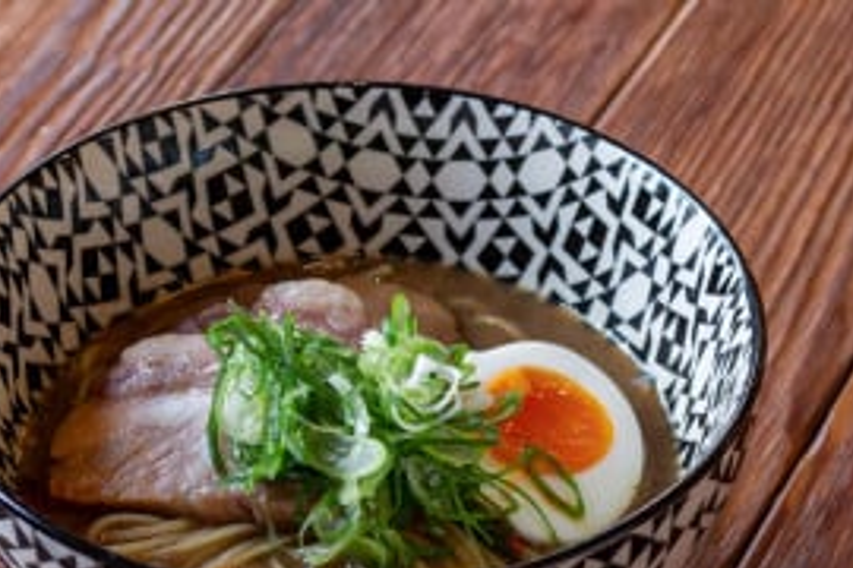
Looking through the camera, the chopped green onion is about 21.5 in away.
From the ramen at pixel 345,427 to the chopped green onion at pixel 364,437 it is 0.2 in.
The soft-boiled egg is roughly 1.8 in across.
